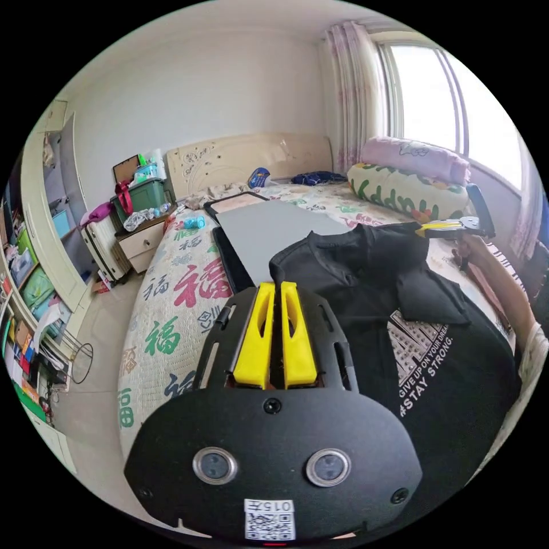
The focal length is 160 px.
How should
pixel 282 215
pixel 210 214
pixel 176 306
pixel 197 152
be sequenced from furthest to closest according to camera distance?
1. pixel 197 152
2. pixel 210 214
3. pixel 282 215
4. pixel 176 306

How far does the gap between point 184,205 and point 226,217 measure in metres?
1.011

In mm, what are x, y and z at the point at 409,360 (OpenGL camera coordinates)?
(305, -190, -264)

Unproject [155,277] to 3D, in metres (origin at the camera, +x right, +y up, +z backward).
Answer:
(-0.607, 0.006, -0.664)

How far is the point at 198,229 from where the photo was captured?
1.071 metres

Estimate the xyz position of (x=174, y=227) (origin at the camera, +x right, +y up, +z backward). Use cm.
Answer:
(-89.9, 44.3, -118.3)

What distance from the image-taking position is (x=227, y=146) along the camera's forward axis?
180.3 centimetres

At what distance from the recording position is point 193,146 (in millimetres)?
1614

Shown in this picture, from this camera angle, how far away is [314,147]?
2.258m

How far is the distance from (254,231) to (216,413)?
885 millimetres

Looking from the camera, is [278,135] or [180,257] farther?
[278,135]

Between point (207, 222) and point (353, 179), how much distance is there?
5.040 feet

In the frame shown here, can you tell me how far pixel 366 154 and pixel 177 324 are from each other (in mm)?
2201

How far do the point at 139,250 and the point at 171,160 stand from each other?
1.346 m

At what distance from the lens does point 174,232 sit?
109.2cm

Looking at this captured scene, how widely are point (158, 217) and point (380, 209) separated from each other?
2.305 m

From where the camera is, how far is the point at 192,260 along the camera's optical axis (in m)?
0.731

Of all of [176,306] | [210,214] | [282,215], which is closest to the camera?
[176,306]

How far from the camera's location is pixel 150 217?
4.676ft

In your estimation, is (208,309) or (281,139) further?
(281,139)

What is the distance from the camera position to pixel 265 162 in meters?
2.142

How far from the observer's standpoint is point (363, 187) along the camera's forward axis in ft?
4.387

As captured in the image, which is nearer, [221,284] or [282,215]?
[221,284]
